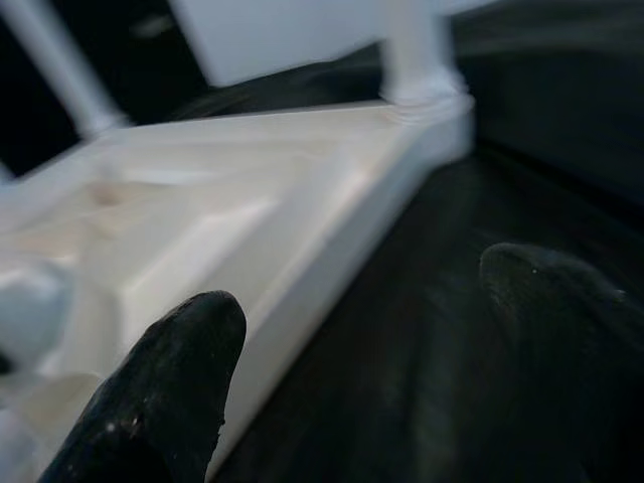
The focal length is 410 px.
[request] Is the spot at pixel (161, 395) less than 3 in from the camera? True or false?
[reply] true
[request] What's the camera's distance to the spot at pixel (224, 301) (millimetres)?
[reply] 94 mm
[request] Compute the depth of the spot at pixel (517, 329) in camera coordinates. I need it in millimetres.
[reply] 84 mm
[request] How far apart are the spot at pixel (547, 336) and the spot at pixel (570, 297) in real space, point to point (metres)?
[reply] 0.008 m
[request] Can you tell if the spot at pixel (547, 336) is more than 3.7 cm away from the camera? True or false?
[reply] true
